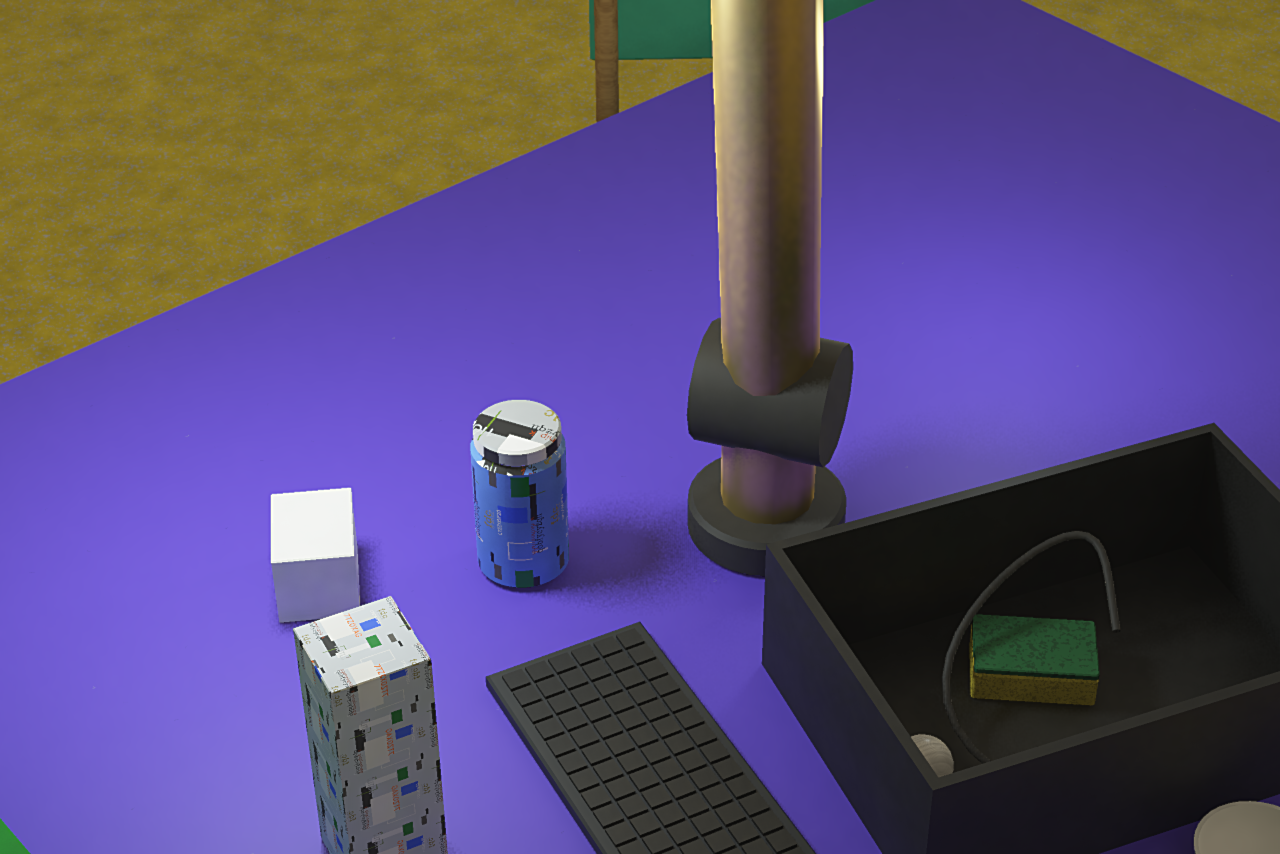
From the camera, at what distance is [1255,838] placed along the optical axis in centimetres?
158.8

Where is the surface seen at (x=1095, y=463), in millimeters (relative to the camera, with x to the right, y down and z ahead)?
(345, 28, 1740)

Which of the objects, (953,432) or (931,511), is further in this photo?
(953,432)

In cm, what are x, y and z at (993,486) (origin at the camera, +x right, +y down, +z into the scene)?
(26.4, 4.4, 171.9)

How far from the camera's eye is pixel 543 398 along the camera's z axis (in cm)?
200.5

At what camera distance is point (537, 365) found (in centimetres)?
204.3

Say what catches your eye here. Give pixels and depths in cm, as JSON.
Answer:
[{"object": "sponge", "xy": [1033, 659], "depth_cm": 169.4}, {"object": "block", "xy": [314, 554], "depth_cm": 174.8}]

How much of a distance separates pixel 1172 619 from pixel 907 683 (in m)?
0.222

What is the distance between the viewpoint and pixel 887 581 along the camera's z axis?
1.729 m

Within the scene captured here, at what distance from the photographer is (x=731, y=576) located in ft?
5.973

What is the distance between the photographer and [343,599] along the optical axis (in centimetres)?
177.3

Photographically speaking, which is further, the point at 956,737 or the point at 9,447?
the point at 9,447

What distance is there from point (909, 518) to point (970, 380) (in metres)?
0.354

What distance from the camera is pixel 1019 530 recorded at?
175.2 centimetres

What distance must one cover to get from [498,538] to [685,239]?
52.4 cm

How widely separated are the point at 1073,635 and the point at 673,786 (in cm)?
32.8

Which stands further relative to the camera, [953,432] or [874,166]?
[874,166]

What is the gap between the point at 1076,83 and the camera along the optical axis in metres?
2.432
